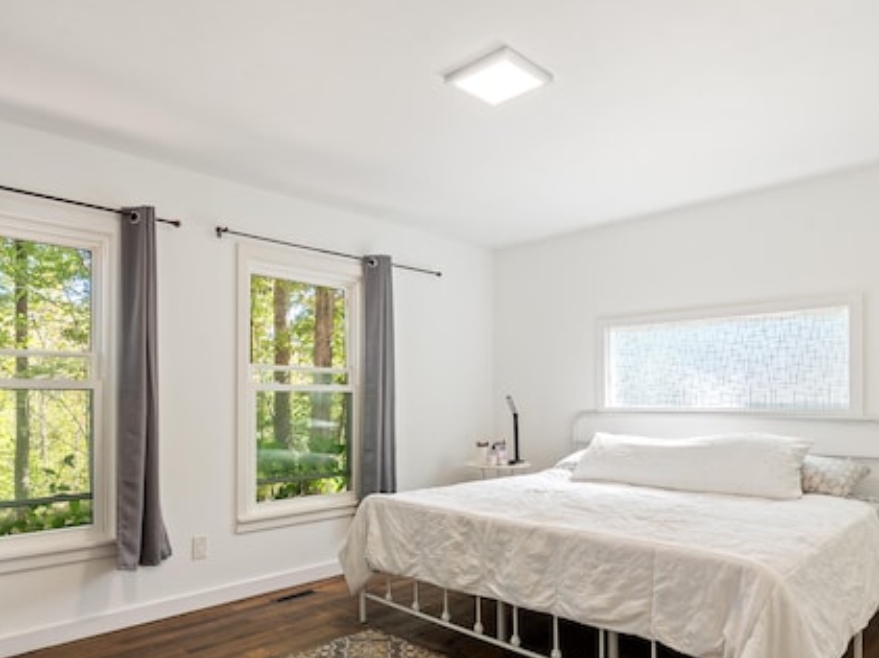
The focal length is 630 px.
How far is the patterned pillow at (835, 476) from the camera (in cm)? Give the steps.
Endpoints: (801, 468), (867, 475)
Real size ≈ 33.9 cm
Apparent size = √((867 - 801)² + (475 - 468)²) = 66 px
Distance from the camera = focal length × real size / apparent size = 630 × 33.9 / 66 = 323.6 cm
